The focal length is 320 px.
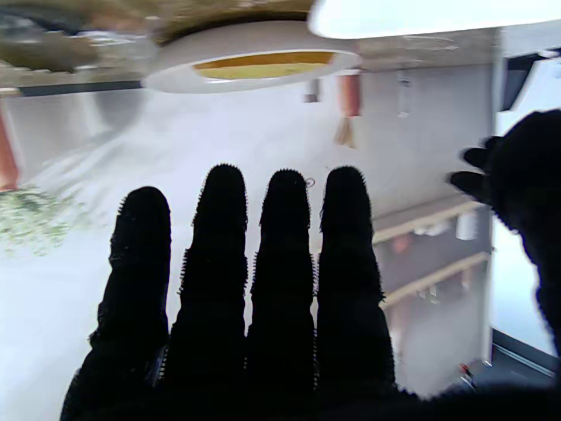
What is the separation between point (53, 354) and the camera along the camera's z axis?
0.626 m

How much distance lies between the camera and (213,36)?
284 millimetres

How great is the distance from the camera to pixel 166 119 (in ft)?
2.097

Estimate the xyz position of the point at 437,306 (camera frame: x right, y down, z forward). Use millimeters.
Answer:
(522, 318, 1066)

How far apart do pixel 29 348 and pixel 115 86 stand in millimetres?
528

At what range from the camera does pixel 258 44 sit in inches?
10.92

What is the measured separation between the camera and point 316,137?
797mm

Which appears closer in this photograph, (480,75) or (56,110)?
(56,110)

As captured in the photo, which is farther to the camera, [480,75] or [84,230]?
[480,75]

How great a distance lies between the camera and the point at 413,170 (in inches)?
37.18

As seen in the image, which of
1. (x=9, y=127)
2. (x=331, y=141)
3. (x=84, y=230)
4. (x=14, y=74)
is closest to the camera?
(x=14, y=74)

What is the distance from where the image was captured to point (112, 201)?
62.4cm

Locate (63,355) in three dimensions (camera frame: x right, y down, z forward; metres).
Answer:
(-0.440, 0.294, 0.635)

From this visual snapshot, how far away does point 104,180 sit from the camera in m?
0.610

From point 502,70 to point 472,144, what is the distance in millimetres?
269

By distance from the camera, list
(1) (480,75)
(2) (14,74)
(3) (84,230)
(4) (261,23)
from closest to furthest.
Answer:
(4) (261,23) < (2) (14,74) < (3) (84,230) < (1) (480,75)

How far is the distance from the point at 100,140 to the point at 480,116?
1094mm

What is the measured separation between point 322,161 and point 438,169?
418mm

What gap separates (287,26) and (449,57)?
2.087 feet

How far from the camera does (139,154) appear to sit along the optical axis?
24.77 inches

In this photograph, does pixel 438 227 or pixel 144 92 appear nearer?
pixel 144 92

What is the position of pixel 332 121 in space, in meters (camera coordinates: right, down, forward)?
(0.130, -0.224, 0.808)

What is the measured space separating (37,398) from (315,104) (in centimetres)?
87.0
